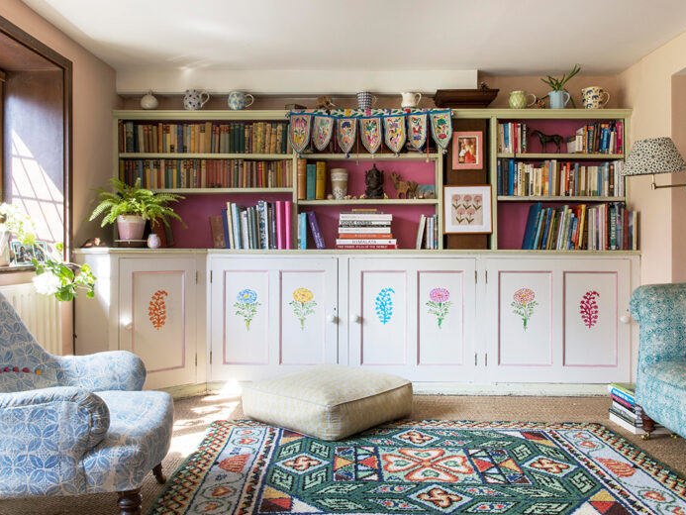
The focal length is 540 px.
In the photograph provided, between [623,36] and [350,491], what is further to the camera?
[623,36]

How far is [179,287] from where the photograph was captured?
3.51 meters

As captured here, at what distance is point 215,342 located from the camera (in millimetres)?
3617

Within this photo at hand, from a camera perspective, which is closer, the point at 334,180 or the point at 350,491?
the point at 350,491

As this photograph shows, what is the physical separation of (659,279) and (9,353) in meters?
3.55

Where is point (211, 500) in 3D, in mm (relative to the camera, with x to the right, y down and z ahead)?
(-491, 905, 2021)

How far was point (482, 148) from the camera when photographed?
381cm

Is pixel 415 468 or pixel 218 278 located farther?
pixel 218 278

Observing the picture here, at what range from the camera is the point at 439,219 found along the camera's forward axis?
379 centimetres

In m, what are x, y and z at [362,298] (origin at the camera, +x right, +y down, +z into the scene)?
(0.13, 0.27, 3.64)

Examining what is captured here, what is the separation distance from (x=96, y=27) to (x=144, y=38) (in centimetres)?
27

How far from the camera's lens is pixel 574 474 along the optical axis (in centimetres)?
226

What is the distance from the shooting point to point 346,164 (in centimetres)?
404

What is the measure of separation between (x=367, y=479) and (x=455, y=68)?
285 cm

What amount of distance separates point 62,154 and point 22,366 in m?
1.59

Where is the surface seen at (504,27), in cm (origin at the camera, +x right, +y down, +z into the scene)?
(92, -131, 311)

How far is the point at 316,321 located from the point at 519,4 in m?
2.20

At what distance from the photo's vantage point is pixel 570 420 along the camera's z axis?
9.99ft

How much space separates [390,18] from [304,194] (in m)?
1.32

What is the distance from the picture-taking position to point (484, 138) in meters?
3.83

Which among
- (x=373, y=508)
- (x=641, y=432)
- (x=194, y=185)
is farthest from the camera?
(x=194, y=185)

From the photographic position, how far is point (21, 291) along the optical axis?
2734 mm

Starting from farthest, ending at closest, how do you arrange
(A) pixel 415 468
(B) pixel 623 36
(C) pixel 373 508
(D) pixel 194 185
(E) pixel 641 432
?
(D) pixel 194 185 > (B) pixel 623 36 > (E) pixel 641 432 > (A) pixel 415 468 > (C) pixel 373 508
